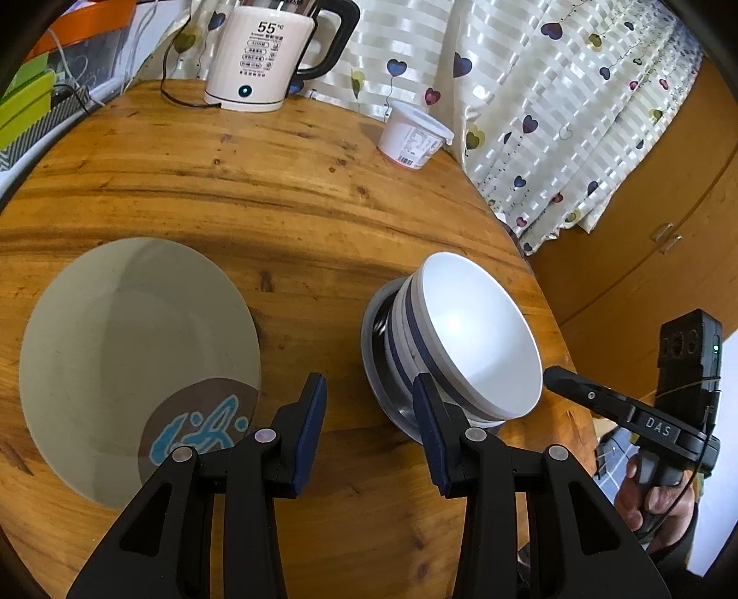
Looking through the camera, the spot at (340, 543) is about 4.8 inches away.
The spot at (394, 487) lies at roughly 6.1 inches from the camera.
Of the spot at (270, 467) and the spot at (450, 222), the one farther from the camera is the spot at (450, 222).
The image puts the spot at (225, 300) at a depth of 5.5 inches.
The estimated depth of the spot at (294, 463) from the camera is 2.8 inches.
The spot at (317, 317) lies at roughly 7.9 inches from the camera.
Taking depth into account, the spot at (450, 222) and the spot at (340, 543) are 15.6 inches apart.
